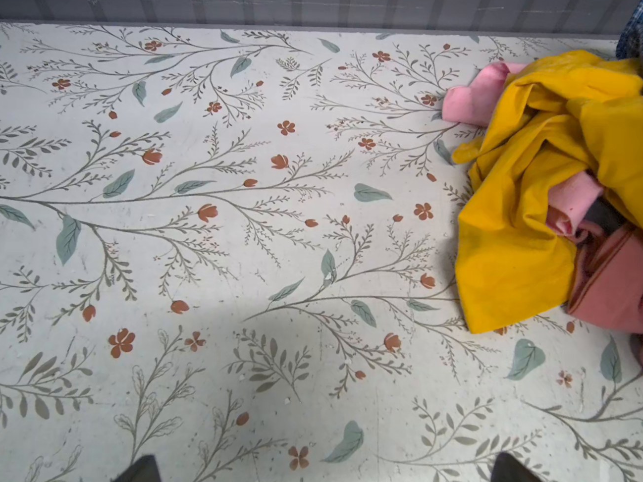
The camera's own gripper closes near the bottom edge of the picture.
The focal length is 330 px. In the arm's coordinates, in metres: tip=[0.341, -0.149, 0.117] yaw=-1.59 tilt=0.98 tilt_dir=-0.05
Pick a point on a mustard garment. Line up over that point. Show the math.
Mustard garment: pixel (576, 118)
Going straight down, the gripper lands at: (310, 478)
Offset right in the picture ≈ 0.170 m
Offset up in the picture ≈ 0.192 m
Picture right, in the arm's axes = (cos(yaw), sin(yaw)) = (cos(-1.59), sin(-1.59)) = (-0.019, -1.000)
Picture up, in the arm's axes = (-sin(yaw), cos(yaw)) = (1.000, -0.019)
Move = offset right × picture right + offset up × picture up = 0.170 × (-0.019, -1.000) + 0.192 × (1.000, -0.019) = (0.189, -0.174) m
Target = tip + move = (0.341, -0.149) + (0.189, -0.174) = (0.530, -0.323) m
Length of the move = √(0.189² + (-0.174)²) = 0.257 m
Lined up before the move (within 0.02 m)? 0.257 ≥ 0.02, so no
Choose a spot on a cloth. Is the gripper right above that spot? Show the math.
Cloth: pixel (573, 197)
Going straight down, the gripper lands at: (310, 478)
Offset right in the picture ≈ 0.172 m
Offset up in the picture ≈ 0.153 m
Picture right, in the arm's axes = (cos(yaw), sin(yaw)) = (cos(-1.59), sin(-1.59)) = (-0.019, -1.000)
Picture up, in the arm's axes = (-sin(yaw), cos(yaw)) = (1.000, -0.019)
Move = offset right × picture right + offset up × picture up = 0.172 × (-0.019, -1.000) + 0.153 × (1.000, -0.019) = (0.150, -0.175) m
Target = tip + move = (0.341, -0.149) + (0.150, -0.175) = (0.491, -0.324) m
Length of the move = √(0.150² + (-0.175)²) = 0.230 m
Lined up (within 0.02 m)? 0.230 ≥ 0.02, so no
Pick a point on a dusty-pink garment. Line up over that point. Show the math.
Dusty-pink garment: pixel (470, 102)
Going straight down, the gripper lands at: (310, 478)
Offset right in the picture ≈ 0.145 m
Offset up in the picture ≈ 0.286 m
Picture right, in the arm's axes = (cos(yaw), sin(yaw)) = (cos(-1.59), sin(-1.59)) = (-0.019, -1.000)
Picture up, in the arm's axes = (-sin(yaw), cos(yaw)) = (1.000, -0.019)
Move = offset right × picture right + offset up × picture up = 0.145 × (-0.019, -1.000) + 0.286 × (1.000, -0.019) = (0.283, -0.150) m
Target = tip + move = (0.341, -0.149) + (0.283, -0.150) = (0.624, -0.299) m
Length of the move = √(0.283² + (-0.150)²) = 0.320 m
Lined up before the move (within 0.02 m)? 0.320 ≥ 0.02, so no
